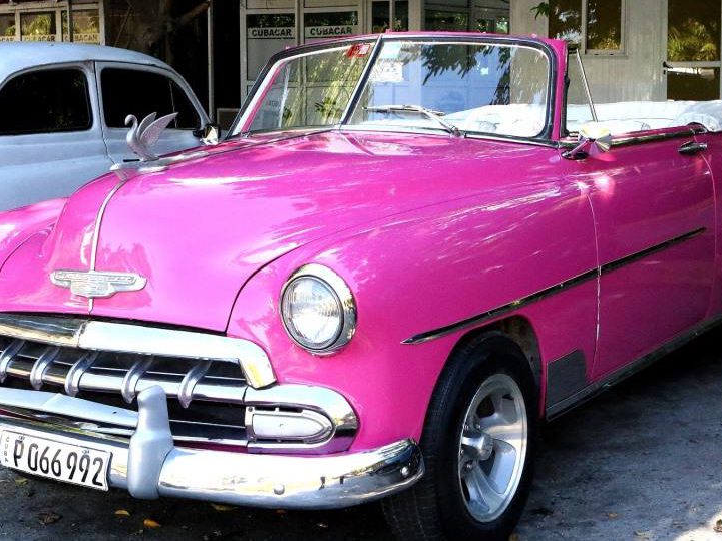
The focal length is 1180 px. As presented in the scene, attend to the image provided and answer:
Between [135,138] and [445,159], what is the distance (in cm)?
108

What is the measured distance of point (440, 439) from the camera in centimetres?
329

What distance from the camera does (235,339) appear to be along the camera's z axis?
10.4ft

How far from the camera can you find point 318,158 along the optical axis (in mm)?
4118

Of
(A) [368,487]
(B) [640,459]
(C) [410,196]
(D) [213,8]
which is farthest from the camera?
(D) [213,8]

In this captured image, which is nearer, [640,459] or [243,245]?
[243,245]

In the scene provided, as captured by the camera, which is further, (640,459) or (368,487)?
(640,459)

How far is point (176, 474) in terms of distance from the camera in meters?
3.13

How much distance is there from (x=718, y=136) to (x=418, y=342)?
9.28ft

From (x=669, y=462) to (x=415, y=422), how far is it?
67.5 inches

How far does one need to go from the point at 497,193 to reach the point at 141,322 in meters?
1.25

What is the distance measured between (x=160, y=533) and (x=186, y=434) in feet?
2.73

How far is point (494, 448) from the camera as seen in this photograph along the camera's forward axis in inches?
148

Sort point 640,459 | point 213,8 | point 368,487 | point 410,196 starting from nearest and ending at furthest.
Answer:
point 368,487 < point 410,196 < point 640,459 < point 213,8

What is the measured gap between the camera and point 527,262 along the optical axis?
3.72m

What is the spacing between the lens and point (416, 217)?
3503 millimetres

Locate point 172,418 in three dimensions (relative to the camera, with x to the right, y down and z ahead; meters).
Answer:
(-0.53, 0.42, 3.33)

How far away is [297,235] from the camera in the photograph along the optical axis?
3.36 m

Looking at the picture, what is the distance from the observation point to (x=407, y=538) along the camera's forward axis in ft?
11.2

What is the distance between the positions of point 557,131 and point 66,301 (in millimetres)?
1960

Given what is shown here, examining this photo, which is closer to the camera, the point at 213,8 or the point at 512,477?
the point at 512,477

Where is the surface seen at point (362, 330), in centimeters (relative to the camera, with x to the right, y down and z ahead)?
(0, 16, 312)

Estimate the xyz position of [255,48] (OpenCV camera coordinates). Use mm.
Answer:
(-1305, -2740, 14508)
